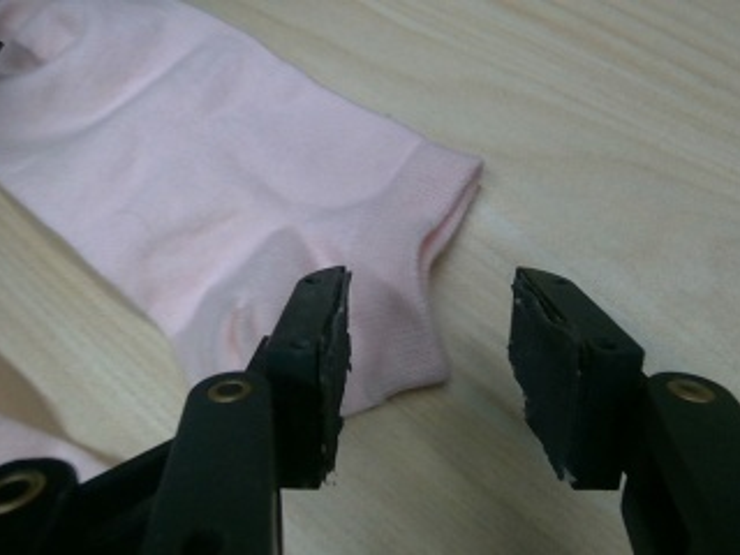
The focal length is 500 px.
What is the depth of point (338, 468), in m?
0.118
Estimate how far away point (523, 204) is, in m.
0.133
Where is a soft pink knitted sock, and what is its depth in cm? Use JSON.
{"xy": [213, 176], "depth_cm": 13.0}
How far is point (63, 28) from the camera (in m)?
0.161
